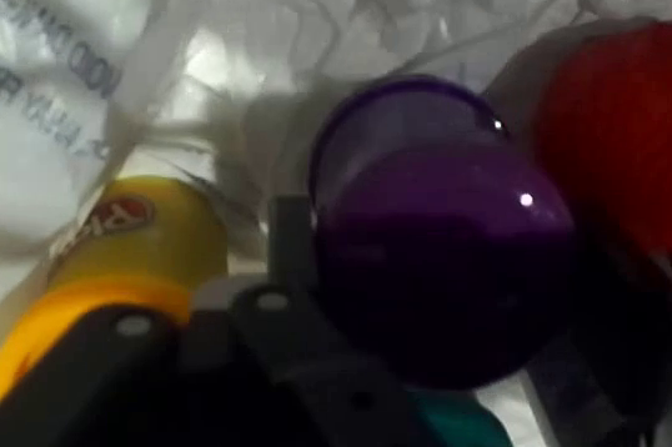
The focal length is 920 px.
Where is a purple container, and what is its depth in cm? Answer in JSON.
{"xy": [447, 239], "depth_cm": 14.5}
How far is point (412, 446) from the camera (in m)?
0.089
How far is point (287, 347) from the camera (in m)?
0.113
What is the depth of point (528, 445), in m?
0.244
